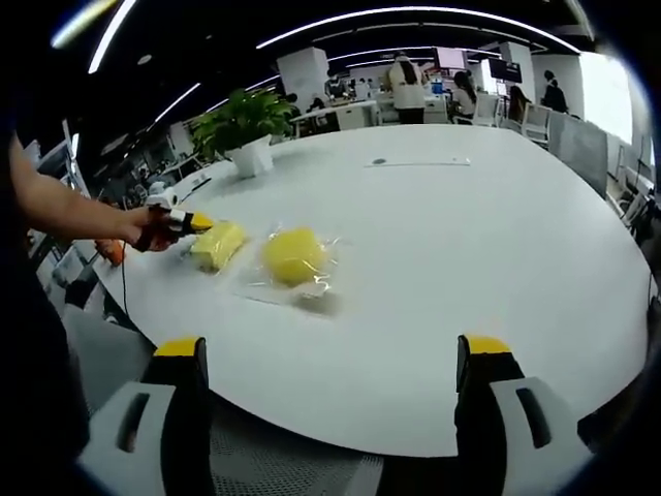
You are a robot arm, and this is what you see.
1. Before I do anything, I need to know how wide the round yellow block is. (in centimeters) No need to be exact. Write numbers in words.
seven centimetres
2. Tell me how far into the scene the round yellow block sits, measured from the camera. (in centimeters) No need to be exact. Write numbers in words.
twenty-six centimetres
